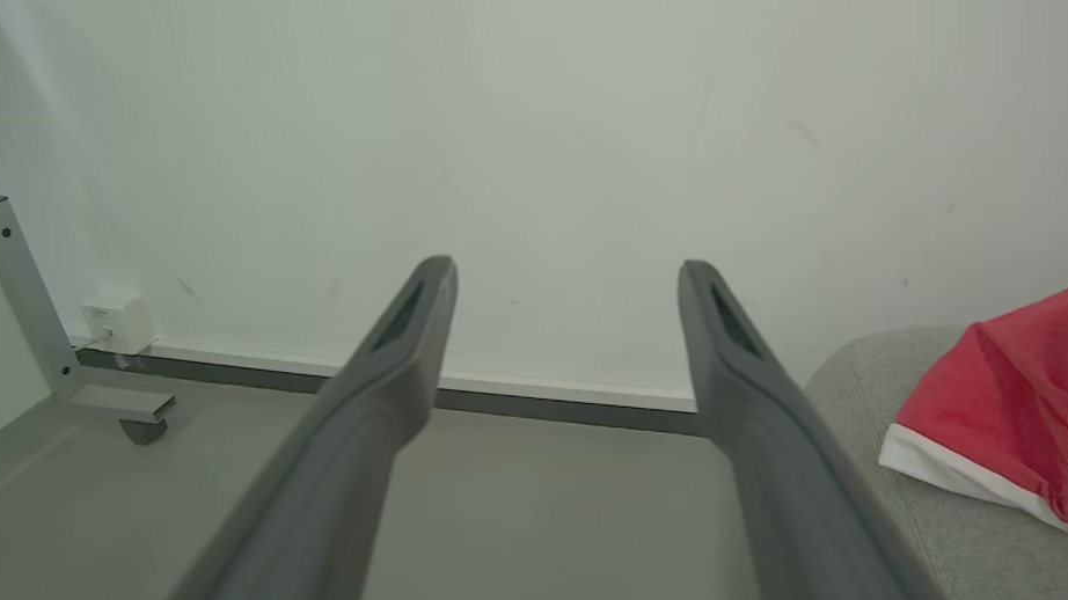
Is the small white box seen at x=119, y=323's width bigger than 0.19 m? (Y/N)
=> N
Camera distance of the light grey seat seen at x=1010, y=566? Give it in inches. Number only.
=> 9.9
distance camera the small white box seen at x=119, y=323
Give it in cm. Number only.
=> 89.8
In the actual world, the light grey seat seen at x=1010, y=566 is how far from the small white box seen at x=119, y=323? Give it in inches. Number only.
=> 44.8
